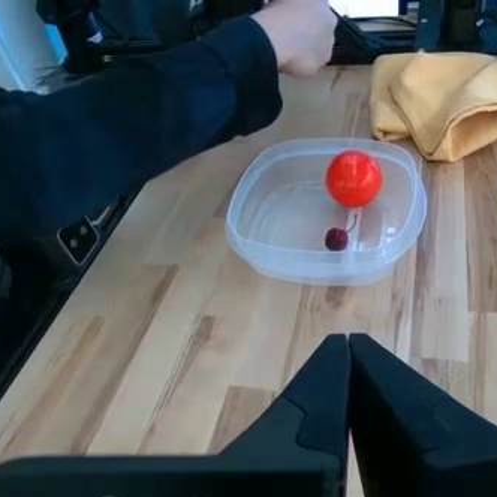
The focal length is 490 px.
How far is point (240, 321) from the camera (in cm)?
41.8
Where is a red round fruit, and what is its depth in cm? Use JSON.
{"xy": [354, 174], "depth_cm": 45.6}
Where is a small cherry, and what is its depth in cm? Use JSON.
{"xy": [337, 237], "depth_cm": 44.9}
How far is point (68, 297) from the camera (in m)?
0.460
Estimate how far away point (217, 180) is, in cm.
56.4
